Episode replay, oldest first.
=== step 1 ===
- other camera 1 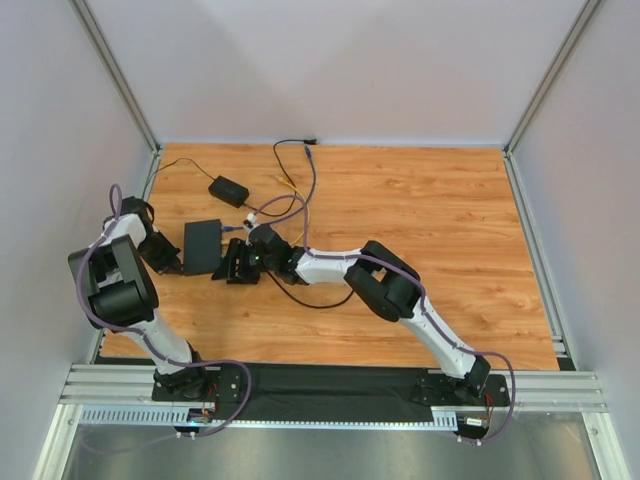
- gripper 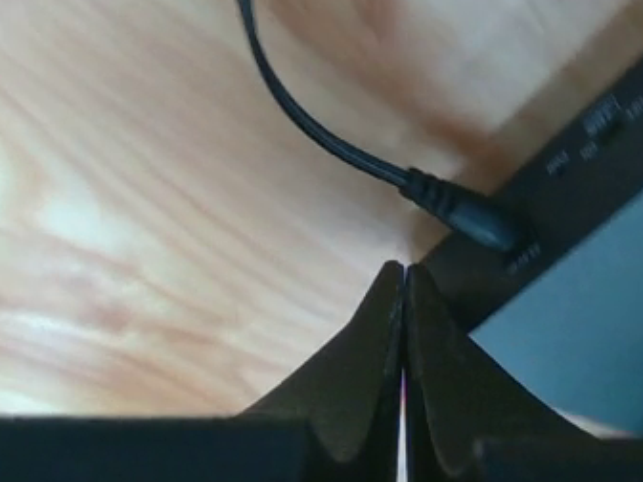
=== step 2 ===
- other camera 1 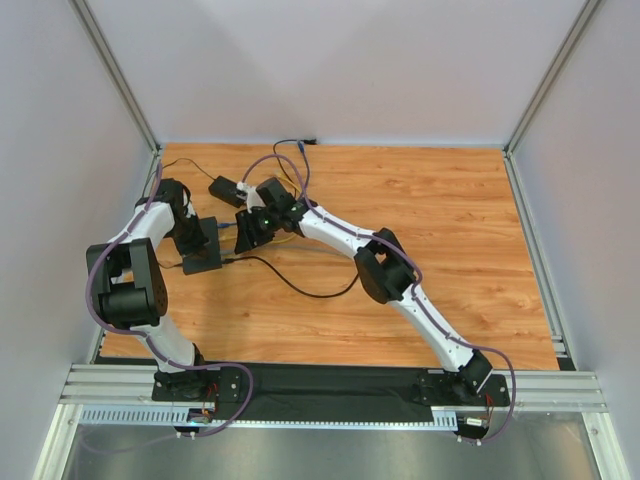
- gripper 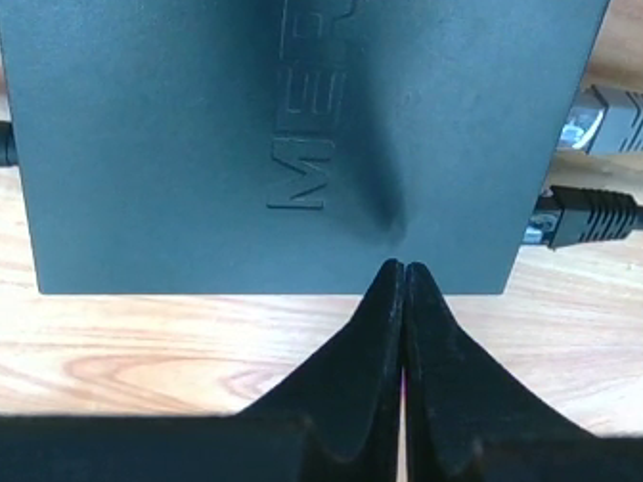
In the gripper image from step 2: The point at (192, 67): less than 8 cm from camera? No.
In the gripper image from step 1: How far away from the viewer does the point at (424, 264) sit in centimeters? It's roughly 15.6 cm from the lens.
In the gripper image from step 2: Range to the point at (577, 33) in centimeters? Depth: 12.5 cm.
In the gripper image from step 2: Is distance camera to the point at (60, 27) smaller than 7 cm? No.
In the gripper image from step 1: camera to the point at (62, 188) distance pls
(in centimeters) 14.1 cm, roughly.
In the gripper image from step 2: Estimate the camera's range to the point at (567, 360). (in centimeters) Roughly 23.5 cm.
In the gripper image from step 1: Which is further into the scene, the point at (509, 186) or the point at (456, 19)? Looks like the point at (509, 186).
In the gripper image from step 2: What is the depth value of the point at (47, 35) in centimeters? The depth is 11.8 cm.
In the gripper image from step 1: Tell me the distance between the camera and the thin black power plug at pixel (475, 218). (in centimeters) It's 13.2 cm away.
